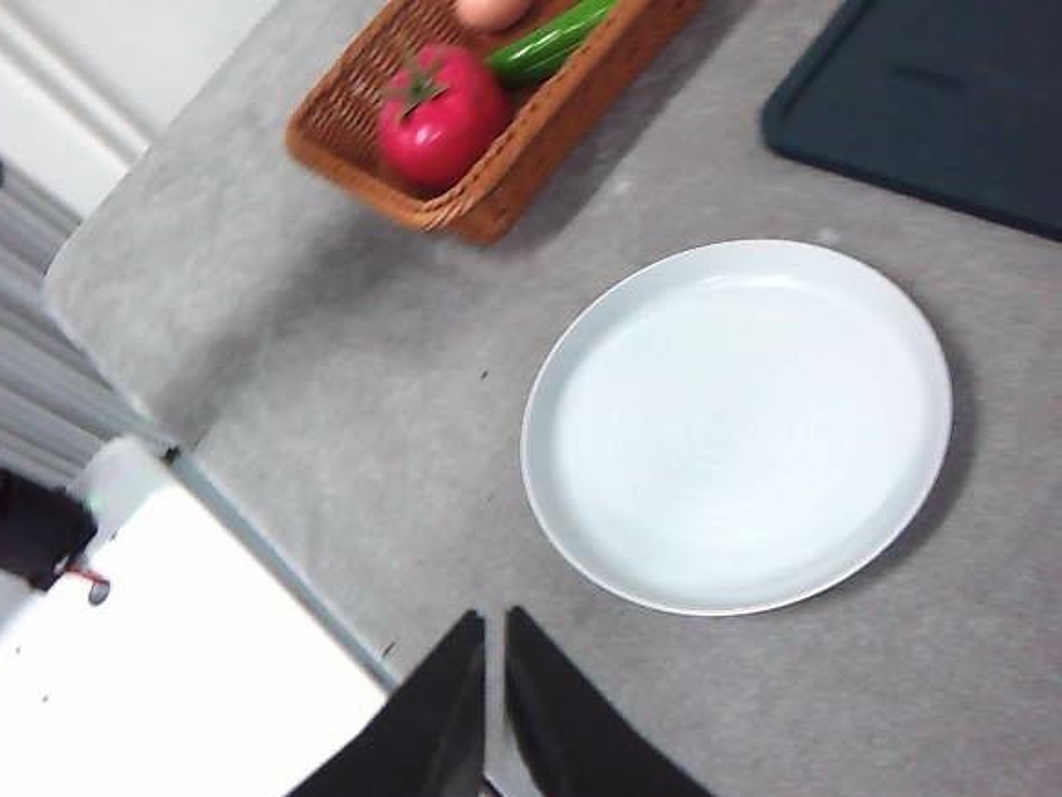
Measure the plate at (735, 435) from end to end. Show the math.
Actual span ≈ 18.4 cm
Opposite edges: (524, 427), (949, 427)
Span in the image = 949 − 524 = 425 px
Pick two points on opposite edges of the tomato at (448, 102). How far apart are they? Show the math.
Actual span ≈ 7.9 cm
Opposite edges: (392, 166), (482, 65)
Span in the image = √((482 − 392)² + (166 − 65)²) = 135 px
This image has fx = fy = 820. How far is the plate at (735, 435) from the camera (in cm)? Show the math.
Depth = focal length × actual span ÷ span in the image = 820 × 18.4 ÷ 425 = 35.5 cm
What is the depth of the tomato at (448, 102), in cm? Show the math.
Depth = focal length × actual span ÷ span in the image = 820 × 7.9 ÷ 135 = 48.0 cm
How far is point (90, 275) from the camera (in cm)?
71.3
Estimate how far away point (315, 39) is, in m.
0.716
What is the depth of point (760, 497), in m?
0.356
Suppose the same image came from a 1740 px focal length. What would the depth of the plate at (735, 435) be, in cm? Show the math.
Depth = focal length × actual span ÷ span in the image = 1740 × 18.4 ÷ 425 = 75.3 cm
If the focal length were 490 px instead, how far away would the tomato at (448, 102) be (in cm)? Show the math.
Depth = focal length × actual span ÷ span in the image = 490 × 7.9 ÷ 135 = 28.7 cm
